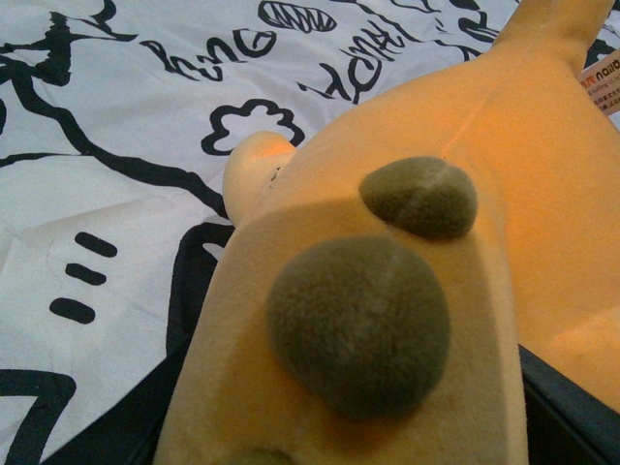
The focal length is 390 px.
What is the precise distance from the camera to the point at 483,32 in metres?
0.50

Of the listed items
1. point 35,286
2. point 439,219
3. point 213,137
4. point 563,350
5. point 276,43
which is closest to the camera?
point 439,219

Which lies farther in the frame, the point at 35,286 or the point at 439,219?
the point at 35,286

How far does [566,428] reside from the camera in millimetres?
63

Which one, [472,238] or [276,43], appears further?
[276,43]

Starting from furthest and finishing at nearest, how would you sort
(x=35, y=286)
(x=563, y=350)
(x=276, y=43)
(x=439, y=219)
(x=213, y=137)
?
(x=276, y=43)
(x=213, y=137)
(x=35, y=286)
(x=563, y=350)
(x=439, y=219)

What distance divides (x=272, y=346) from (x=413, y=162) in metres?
0.04

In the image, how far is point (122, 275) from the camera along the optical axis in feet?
0.55

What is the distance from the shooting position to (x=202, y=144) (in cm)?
23.1

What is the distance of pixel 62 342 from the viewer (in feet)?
0.47

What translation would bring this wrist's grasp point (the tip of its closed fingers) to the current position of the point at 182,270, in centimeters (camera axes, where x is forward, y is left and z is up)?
(7.4, 6.6, 0.7)

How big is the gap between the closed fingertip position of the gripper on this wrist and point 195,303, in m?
0.09

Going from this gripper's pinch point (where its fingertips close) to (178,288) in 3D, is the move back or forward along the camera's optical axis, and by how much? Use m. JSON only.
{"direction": "forward", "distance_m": 0.069}

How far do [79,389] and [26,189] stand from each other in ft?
0.33

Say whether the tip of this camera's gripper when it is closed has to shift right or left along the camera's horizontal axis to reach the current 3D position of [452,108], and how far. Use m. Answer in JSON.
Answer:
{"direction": "right", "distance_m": 0.032}

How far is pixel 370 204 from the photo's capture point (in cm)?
7.0

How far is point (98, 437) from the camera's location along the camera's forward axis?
5.9 centimetres

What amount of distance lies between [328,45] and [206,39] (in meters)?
0.11

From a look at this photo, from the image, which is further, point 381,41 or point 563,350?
point 381,41

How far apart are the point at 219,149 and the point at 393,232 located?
0.19 m

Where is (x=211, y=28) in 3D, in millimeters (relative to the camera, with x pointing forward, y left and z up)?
(336, 86, 183)

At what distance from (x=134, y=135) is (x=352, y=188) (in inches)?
7.46

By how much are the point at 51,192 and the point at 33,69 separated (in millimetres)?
106

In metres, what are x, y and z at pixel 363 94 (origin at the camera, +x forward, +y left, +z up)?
(0.331, -0.046, 0.123)

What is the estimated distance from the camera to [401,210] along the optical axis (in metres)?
0.07

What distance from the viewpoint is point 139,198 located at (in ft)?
0.64

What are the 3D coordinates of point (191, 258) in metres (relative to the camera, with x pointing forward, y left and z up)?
(0.179, 0.055, -0.010)
